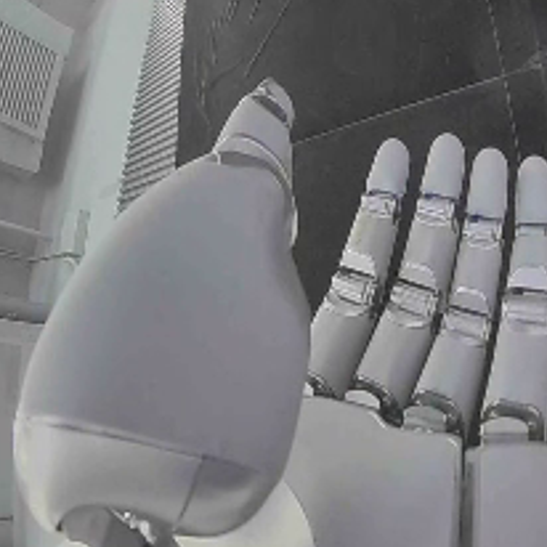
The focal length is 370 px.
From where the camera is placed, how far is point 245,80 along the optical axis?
0.936 m

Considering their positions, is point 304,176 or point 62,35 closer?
point 304,176

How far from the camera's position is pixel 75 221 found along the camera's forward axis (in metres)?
1.519

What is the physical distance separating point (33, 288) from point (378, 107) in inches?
79.93

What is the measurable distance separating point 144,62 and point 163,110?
0.369m

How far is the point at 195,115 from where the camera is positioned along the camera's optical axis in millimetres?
1083

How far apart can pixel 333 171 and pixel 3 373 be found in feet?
6.860

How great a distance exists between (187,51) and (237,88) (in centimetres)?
35.3

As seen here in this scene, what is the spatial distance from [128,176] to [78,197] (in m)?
0.541

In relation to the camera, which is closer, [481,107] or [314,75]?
[481,107]

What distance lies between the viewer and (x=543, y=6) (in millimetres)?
481

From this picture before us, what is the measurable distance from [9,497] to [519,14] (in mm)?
2861

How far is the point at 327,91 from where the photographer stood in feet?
2.515

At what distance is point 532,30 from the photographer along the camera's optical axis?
501 millimetres

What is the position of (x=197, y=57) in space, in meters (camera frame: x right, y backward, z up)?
(-0.256, -1.102, 0.572)

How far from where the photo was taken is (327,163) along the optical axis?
2.484 feet

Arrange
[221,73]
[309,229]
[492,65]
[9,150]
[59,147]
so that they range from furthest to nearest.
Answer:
[59,147]
[9,150]
[221,73]
[309,229]
[492,65]

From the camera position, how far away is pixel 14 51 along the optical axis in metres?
1.521

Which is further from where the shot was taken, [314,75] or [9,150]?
[9,150]

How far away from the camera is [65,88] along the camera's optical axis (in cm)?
193.5

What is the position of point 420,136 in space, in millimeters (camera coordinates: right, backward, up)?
(284, -640, 202)

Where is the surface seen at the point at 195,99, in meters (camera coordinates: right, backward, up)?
(-0.254, -1.089, 0.441)

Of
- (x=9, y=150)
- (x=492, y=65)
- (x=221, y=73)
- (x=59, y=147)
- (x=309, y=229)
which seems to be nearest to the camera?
(x=492, y=65)
